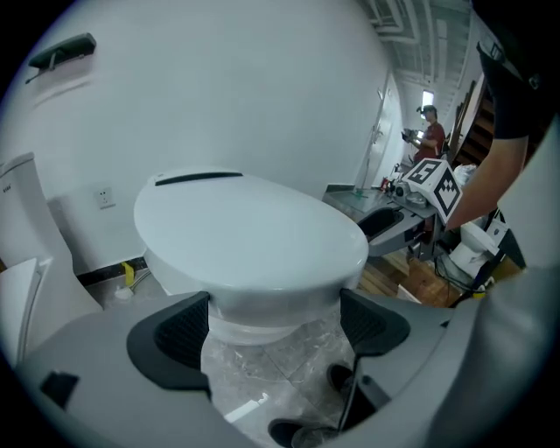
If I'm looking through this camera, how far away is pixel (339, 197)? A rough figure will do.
The camera is 1.4m from pixel (339, 197).
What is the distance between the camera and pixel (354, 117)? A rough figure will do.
Somewhere near 1.0m.
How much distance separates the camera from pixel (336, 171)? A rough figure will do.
1.3m from the camera.
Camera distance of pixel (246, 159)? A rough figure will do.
It's 0.7m away.
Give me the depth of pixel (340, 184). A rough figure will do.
Somewhere near 1.5m.
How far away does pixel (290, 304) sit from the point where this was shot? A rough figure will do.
Pixel (290, 304) sits about 0.1m away.
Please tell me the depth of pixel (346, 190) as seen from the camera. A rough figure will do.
Roughly 1.7m.
